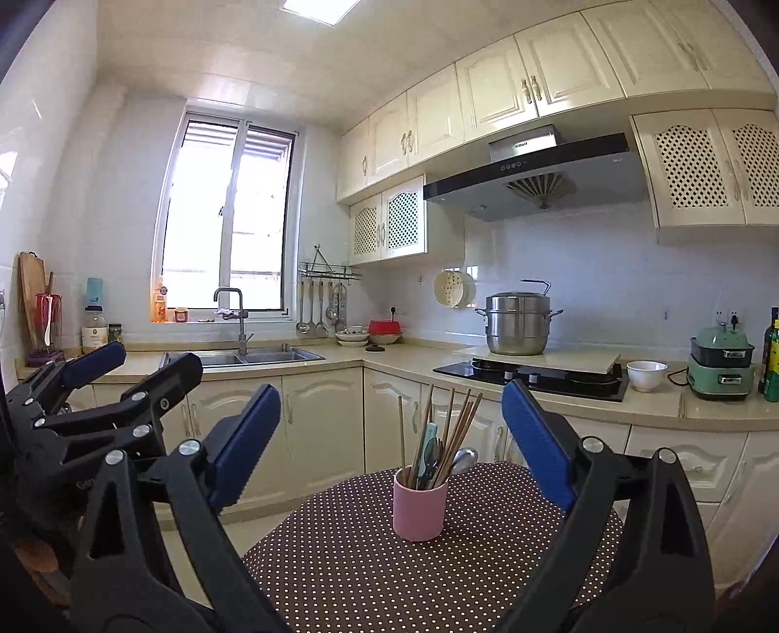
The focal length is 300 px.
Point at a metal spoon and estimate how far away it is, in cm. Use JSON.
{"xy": [320, 332], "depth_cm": 188.8}
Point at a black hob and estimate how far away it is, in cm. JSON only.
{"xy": [609, 385], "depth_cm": 77.3}
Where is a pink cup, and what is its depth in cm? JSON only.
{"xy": [417, 511], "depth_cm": 34.8}
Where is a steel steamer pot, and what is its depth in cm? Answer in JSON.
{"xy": [517, 319], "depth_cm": 104.9}
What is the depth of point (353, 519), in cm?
40.2
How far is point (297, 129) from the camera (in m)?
1.81
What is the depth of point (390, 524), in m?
0.39
